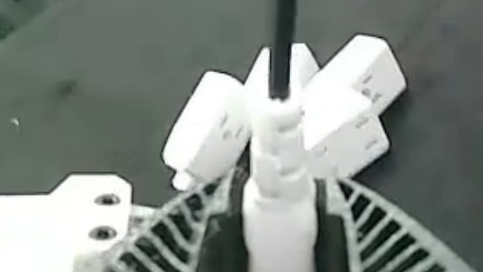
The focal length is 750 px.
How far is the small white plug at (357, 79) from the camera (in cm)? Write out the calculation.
Actual size ≈ 3.3 cm
Edges: (334, 56), (385, 107)
Size in pixels = √((385 − 334)² + (107 − 56)²) = 72 px
Distance = focal length × actual size ÷ size in pixels = 750 × 3.3 ÷ 72 = 34.4 cm
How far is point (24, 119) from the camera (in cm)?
49.4
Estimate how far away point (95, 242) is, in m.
0.146
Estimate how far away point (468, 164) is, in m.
0.302
